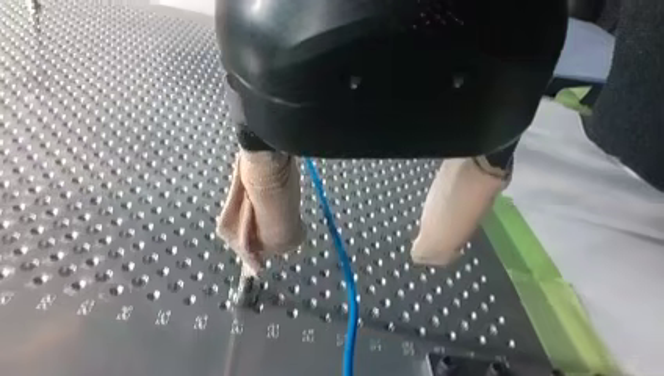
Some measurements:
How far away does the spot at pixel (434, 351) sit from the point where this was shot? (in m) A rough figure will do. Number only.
0.28
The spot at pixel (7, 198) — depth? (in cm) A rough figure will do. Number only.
31
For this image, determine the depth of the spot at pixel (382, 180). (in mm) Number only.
447
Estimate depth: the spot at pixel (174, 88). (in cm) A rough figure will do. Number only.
52
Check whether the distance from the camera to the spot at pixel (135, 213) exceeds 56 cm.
Nope.
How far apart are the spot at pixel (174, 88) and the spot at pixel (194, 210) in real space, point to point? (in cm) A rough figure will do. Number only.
23
